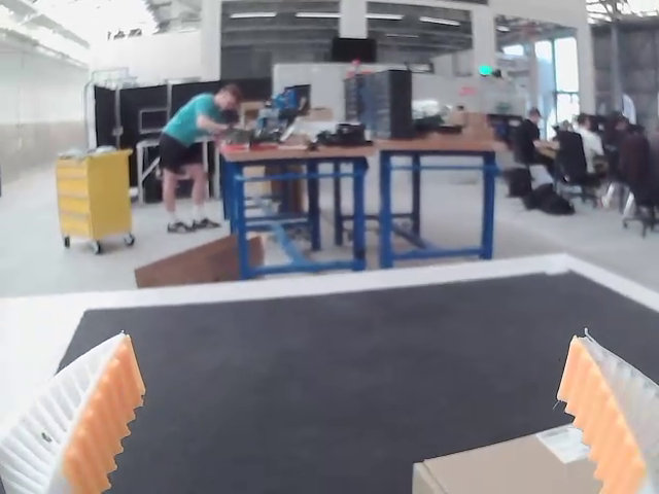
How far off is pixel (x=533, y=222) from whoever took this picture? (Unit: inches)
approx. 215.9 inches

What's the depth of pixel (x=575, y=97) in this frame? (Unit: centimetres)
approx. 663.0 centimetres

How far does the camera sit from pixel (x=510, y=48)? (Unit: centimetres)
approx. 688.3 centimetres

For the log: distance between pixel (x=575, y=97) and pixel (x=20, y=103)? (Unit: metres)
approx. 7.206 metres

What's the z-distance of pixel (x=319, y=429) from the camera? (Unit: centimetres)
approx. 57.0 centimetres

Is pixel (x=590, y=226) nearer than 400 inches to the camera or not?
yes

